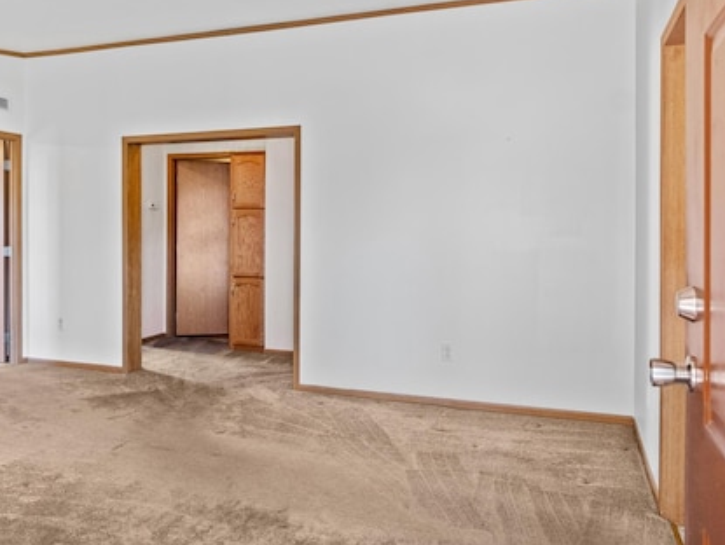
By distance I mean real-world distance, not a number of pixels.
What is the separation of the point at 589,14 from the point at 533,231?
1.37 meters

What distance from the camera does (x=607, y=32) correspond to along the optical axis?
3835 mm

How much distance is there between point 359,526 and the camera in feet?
8.73

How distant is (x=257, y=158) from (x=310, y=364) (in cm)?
255

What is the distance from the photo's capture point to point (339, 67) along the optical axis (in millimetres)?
4455

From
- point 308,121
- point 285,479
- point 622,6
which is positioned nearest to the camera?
point 285,479

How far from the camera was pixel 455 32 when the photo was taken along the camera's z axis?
13.6ft

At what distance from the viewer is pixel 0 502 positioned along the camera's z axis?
2865mm

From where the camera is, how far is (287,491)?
300cm

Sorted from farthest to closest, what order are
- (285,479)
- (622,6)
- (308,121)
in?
1. (308,121)
2. (622,6)
3. (285,479)

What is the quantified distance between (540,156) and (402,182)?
0.92 metres

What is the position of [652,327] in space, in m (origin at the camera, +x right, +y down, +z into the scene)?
(1.41, 0.26, 3.13)

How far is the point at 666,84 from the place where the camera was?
277 centimetres

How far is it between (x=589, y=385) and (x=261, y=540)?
93.2 inches

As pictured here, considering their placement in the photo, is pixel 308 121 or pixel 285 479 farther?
pixel 308 121

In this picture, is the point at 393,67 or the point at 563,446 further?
the point at 393,67

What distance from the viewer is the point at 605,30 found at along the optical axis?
12.6 feet

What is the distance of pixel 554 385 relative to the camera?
13.4ft

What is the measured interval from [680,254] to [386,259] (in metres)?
2.07

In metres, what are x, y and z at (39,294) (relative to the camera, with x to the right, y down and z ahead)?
(-2.78, 0.18, 5.52)

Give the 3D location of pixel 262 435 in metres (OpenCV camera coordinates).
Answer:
(-0.58, 0.95, 3.79)

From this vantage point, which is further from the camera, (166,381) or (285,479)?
(166,381)

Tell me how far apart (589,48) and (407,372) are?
240cm
